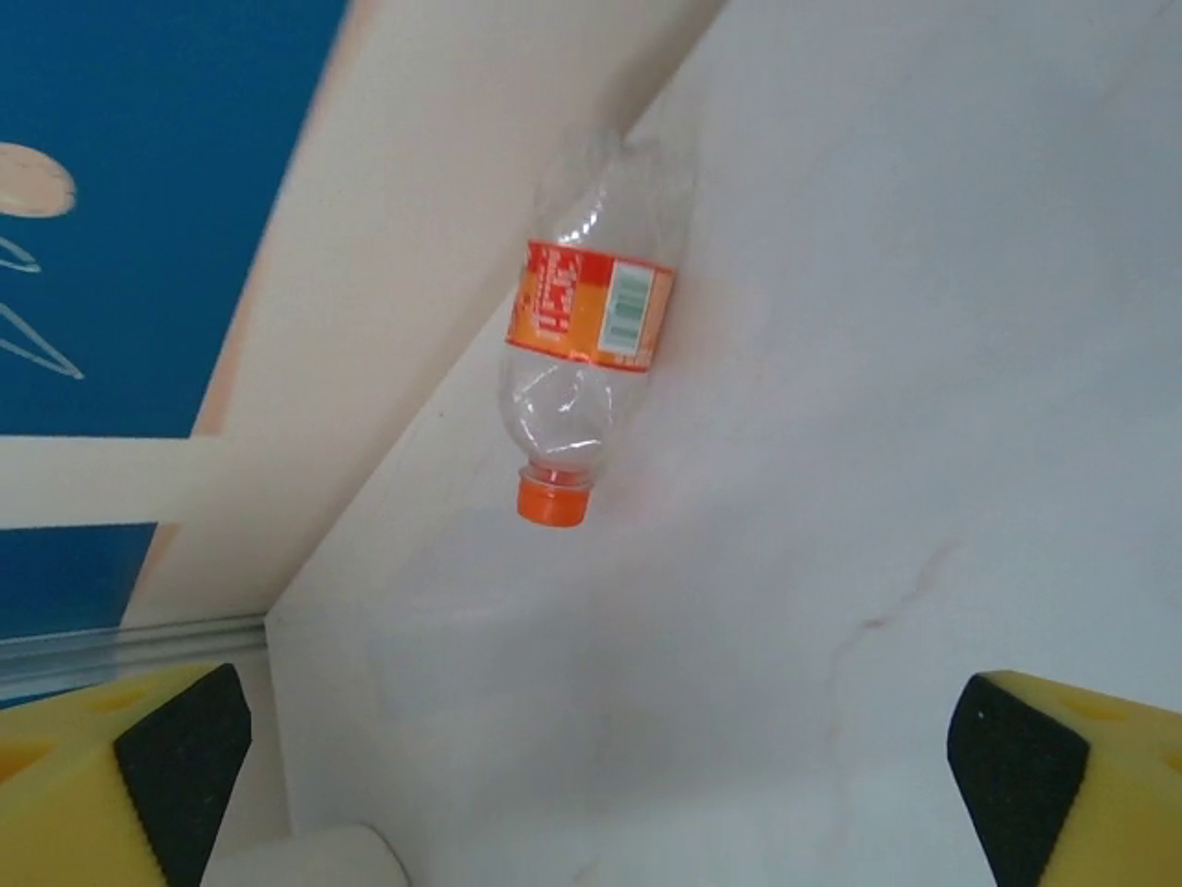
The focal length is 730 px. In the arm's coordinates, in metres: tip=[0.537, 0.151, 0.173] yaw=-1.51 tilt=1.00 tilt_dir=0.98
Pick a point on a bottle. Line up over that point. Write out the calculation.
Bottle: at (614, 198)
Going straight down, the gripper lands at: (1047, 600)
Gap right in the image ≈ -0.141 m
Gap up in the image ≈ 0.146 m
Image right, in the arm's axes = (cos(yaw), sin(yaw)) = (cos(-1.51), sin(-1.51)) = (0.061, -0.998)
Image up, in the arm's axes = (-sin(yaw), cos(yaw)) = (0.998, 0.061)
Move = gap right × image right + gap up × image up = -0.141 × (0.061, -0.998) + 0.146 × (0.998, 0.061) = (0.137, 0.150) m
Goal = tip + move = (0.537, 0.151) + (0.137, 0.150) = (0.674, 0.301) m
Distance to move = √(0.137² + 0.150²) = 0.203 m
Already lined up (within 0.02 m)? 0.203 ≥ 0.02, so no
